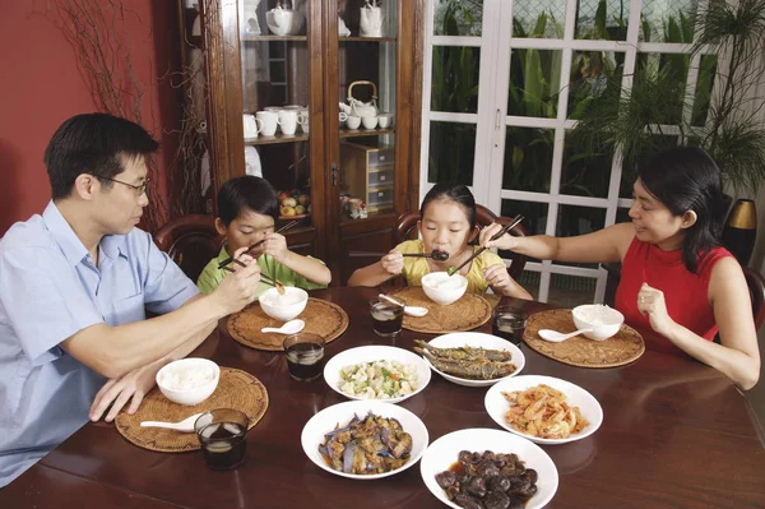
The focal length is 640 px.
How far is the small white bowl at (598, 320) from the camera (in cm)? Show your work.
Endpoints: (572, 319), (624, 319)
Actual span ≈ 14.4 cm
Span in the image = 624 - 572 = 52 px
Depth = focal length × actual span / span in the image = 640 × 14.4 / 52 = 177.2 cm
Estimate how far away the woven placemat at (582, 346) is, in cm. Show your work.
Endpoints: (525, 324), (643, 354)
Actual span ≈ 32.0 cm
Span in the image = √((643 - 525)² + (354 - 324)²) = 122 px
Depth = focal length × actual span / span in the image = 640 × 32.0 / 122 = 167.9 cm
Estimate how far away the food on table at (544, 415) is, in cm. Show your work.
Endpoints: (505, 420), (587, 421)
Actual span ≈ 17.3 cm
Span in the image = √((587 - 505)² + (421 - 420)²) = 82 px
Depth = focal length × actual span / span in the image = 640 × 17.3 / 82 = 135.0 cm
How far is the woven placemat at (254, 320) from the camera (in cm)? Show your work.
Endpoints: (227, 331), (349, 319)
Actual span ≈ 34.7 cm
Span in the image = √((349 - 227)² + (331 - 319)²) = 123 px
Depth = focal length × actual span / span in the image = 640 × 34.7 / 123 = 180.6 cm
